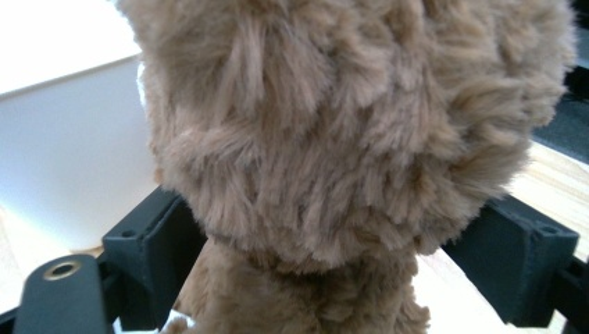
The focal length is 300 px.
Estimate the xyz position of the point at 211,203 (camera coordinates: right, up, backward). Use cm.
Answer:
(-1.7, -0.8, -6.3)

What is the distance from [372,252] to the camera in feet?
0.225

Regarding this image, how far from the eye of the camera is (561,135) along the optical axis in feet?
4.793

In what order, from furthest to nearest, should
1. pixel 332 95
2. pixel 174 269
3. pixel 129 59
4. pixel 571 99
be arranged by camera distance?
1. pixel 571 99
2. pixel 129 59
3. pixel 174 269
4. pixel 332 95

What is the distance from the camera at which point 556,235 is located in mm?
61

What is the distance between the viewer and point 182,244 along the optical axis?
80 millimetres

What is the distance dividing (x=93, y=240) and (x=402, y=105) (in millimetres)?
254

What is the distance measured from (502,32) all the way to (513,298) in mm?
56

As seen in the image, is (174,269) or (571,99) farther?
(571,99)

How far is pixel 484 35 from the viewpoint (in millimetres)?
53

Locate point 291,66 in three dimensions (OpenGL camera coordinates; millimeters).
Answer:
(-1, 17, -51)

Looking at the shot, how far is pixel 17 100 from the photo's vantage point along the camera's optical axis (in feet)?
0.453

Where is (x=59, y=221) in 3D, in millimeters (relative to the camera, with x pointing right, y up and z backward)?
(-160, -38, -203)

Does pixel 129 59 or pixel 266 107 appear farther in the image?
pixel 129 59

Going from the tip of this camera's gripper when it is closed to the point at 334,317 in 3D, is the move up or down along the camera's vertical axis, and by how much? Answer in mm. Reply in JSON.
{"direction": "down", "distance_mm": 38}

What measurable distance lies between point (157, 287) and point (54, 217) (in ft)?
0.603

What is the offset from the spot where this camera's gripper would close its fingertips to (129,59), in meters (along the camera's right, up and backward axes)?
(-0.096, 0.064, -0.047)

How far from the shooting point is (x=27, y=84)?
136 mm

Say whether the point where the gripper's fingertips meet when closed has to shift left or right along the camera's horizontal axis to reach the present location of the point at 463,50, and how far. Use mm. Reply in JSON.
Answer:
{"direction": "right", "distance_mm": 21}

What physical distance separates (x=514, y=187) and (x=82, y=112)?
388 mm

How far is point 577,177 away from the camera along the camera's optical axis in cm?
33.7

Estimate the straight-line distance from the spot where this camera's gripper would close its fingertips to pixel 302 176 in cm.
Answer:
5.4

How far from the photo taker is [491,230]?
71 millimetres

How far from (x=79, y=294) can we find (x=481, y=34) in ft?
0.278

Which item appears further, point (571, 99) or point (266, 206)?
point (571, 99)

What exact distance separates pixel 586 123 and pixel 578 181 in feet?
5.608

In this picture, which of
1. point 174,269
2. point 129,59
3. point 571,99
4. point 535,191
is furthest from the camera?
point 571,99
